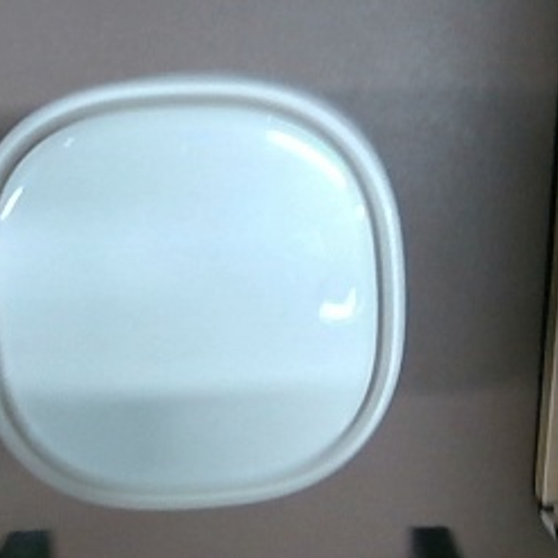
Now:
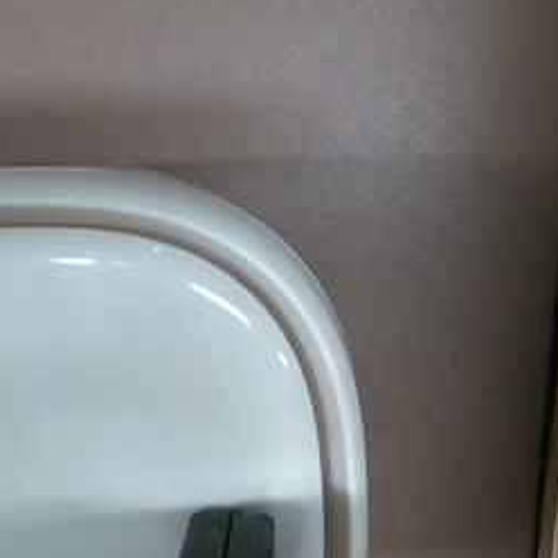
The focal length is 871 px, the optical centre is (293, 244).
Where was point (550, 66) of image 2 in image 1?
[541, 16]
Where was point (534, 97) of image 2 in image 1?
[530, 40]
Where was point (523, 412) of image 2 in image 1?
[527, 280]
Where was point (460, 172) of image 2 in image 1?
[475, 97]
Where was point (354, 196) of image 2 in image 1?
[396, 117]
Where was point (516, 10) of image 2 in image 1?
out of view
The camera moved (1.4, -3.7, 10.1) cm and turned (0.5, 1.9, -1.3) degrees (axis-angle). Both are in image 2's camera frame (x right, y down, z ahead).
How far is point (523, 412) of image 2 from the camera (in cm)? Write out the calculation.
In image 1: (527, 280)
Lens distortion: small
Corrected for the turn = (527, 280) rotated by (-0.5, -1.9, 1.3) degrees = (495, 292)
Shift in y = 292 − 412 = -120 px
Pixels from centre = 292 − 244 = 48 px
Depth = (focal length × move down − pixels from centre × move ahead) ÷ shift = (871 × (-3.7) − 48 × 10.1) ÷ (-120) = (-3222.7 − 484.8) ÷ (-120) = -3707.5 ÷ (-120) = 30.9 cm
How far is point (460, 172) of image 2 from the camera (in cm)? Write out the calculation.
In image 1: (475, 97)
Lens distortion: small
Corrected for the turn = (475, 97) rotated by (-0.5, -1.9, 1.3) degrees = (448, 110)
Shift in y = 110 − 172 = -62 px
Pixels from centre = 110 − 244 = -134 px
Depth = (focal length × move down − pixels from centre × move ahead) ÷ shift = (871 × (-3.7) − (-134) × 10.1) ÷ (-62) = (-3222.7 − (-1353.4)) ÷ (-62) = -1869.3 ÷ (-62) = 30.1 cm
